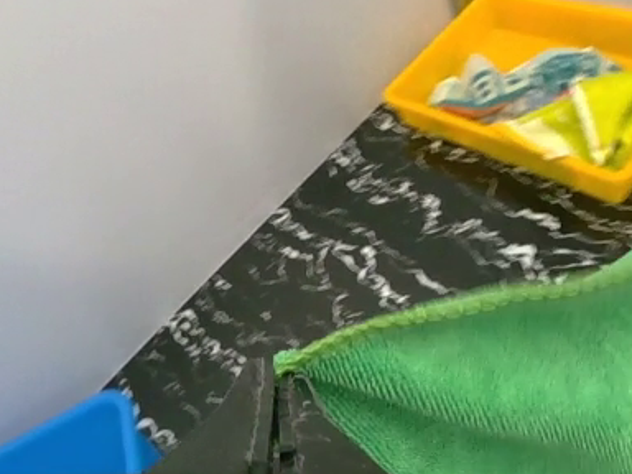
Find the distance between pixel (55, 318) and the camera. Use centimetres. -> About 80.0 cm.
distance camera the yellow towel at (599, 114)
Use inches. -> About 29.6 in.
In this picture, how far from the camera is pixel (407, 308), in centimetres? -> About 78.2 cm.
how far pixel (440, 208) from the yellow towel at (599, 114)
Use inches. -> About 8.5 in.
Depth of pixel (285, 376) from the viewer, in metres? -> About 0.124 m.
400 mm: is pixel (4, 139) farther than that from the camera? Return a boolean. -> True
